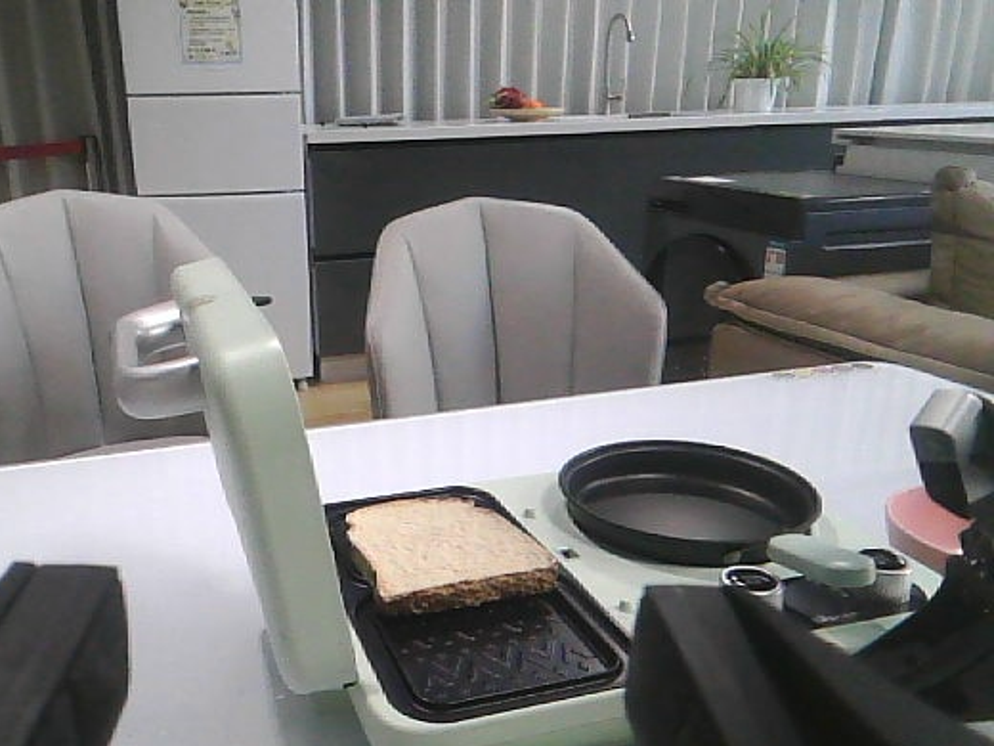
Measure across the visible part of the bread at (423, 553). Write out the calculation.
Physical size ≈ 10.6 cm
Edge pixels: (358, 563), (532, 539)
Size in pixels = √((532 − 358)² + (563 − 539)²) = 176 px
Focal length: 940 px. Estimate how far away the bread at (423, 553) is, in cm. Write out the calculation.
Depth = focal length × physical size / size in pixels = 940 × 10.6 / 176 = 56.6 cm
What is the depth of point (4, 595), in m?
0.101
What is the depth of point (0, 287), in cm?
159.3
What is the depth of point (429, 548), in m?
0.565
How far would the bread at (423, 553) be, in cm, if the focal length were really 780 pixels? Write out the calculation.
Depth = focal length × physical size / size in pixels = 780 × 10.6 / 176 = 47.0 cm
